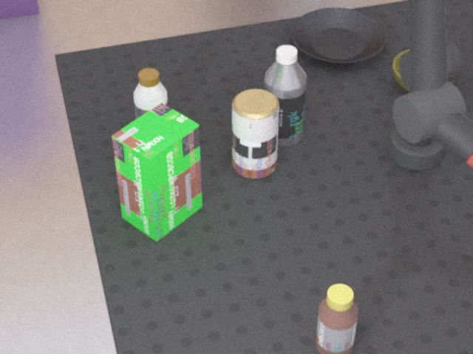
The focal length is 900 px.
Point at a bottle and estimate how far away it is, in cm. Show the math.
Pixel: (337, 321)
Endpoints: (318, 317), (356, 321)
Size in pixels = √((356 − 318)² + (321 − 317)²) = 38 px
Real size ≈ 4.5 cm
Depth = focal length × real size ÷ size in pixels = 900 × 4.5 ÷ 38 = 106.6 cm
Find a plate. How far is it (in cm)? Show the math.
Pixel: (339, 35)
Endpoints: (291, 35), (386, 35)
Size in pixels = 386 − 291 = 95 px
Real size ≈ 16.4 cm
Depth = focal length × real size ÷ size in pixels = 900 × 16.4 ÷ 95 = 155.4 cm
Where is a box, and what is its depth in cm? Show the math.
Pixel: (158, 170)
Endpoints: (152, 109), (168, 232)
Size in pixels = √((168 − 152)² + (232 − 109)²) = 124 px
Real size ≈ 17.4 cm
Depth = focal length × real size ÷ size in pixels = 900 × 17.4 ÷ 124 = 126.3 cm
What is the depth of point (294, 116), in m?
1.347
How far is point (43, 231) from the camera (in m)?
2.195
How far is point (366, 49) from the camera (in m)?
1.553
